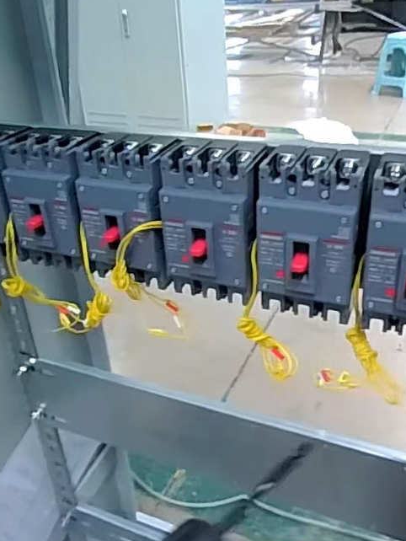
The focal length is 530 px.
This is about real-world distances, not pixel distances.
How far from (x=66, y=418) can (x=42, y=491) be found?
0.373 ft

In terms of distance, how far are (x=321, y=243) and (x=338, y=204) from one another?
0.03m

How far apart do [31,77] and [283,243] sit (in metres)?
0.47

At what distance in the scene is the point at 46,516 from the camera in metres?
0.86

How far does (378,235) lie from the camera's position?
375 millimetres

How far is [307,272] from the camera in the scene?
0.41 metres

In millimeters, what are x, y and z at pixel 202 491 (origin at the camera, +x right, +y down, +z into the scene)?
(0, 502, 1243)

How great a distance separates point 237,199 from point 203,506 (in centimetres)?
101.3

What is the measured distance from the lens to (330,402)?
4.528ft

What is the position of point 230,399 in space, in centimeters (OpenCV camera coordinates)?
(7.4, 33.8, 143.3)

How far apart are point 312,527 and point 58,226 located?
36.49 inches

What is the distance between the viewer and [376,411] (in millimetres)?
1330

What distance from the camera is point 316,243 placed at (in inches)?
15.61

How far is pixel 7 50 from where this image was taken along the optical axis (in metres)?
0.65

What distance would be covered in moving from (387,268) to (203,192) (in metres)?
0.15

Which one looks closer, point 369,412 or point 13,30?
point 13,30

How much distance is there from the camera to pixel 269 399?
1414 mm

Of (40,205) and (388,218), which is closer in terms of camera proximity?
(388,218)

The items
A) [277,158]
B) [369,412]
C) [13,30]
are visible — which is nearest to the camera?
[277,158]

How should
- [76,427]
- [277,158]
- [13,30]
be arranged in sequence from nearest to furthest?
[277,158]
[13,30]
[76,427]

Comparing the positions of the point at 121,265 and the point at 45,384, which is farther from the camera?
the point at 45,384

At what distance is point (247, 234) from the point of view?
42.4 centimetres

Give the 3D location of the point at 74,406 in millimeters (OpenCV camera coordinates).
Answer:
(-209, 220, 884)
